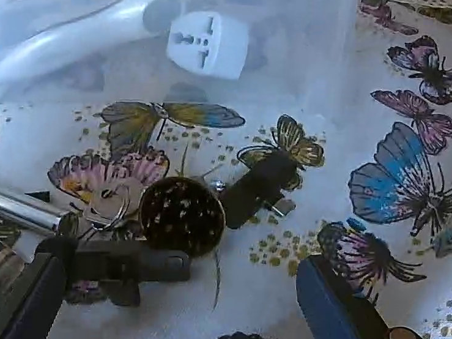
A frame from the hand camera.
In a Cartesian frame with y pointing up over the image, would subtracting the y of the white plug adapter from the y of the black clip give a negative or positive number?
A. positive
B. negative
B
If a level laser beam moves upward across the image from its bottom, which of the black clip or the white plug adapter does it cross first?
A. the black clip
B. the white plug adapter
A
